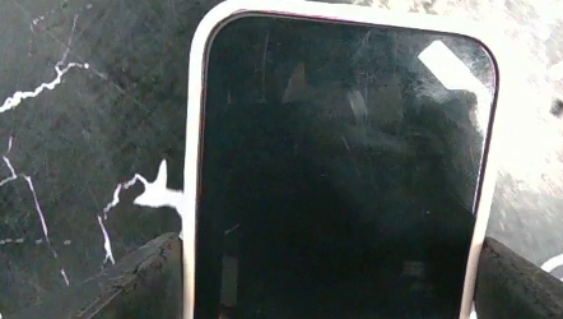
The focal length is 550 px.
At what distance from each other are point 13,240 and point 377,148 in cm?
10.5

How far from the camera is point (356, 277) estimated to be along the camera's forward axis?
136 millimetres

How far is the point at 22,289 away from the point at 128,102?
0.064 meters

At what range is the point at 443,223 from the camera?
132 millimetres

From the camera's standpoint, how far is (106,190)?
15.5cm

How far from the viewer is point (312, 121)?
0.129 metres

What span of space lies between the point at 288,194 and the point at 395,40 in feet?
0.144

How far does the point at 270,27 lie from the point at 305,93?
0.054 ft

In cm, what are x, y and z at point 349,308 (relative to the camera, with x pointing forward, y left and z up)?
(13.7, -1.8, -3.8)

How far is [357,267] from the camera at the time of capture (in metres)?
0.135

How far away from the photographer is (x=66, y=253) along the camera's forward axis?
160 millimetres

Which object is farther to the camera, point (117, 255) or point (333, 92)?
point (117, 255)

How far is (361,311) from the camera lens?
0.137 m

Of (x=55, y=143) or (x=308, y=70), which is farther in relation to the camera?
(x=55, y=143)

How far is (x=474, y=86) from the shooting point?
0.413 ft

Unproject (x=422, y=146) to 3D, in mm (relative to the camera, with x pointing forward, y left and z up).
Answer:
(128, -34, 3)

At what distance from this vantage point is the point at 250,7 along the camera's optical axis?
12.7 centimetres

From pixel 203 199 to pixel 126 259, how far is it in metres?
0.022

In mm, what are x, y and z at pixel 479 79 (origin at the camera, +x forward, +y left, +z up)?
(126, -46, 19)

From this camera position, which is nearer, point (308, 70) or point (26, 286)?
point (308, 70)

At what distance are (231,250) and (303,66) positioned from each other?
1.88 inches
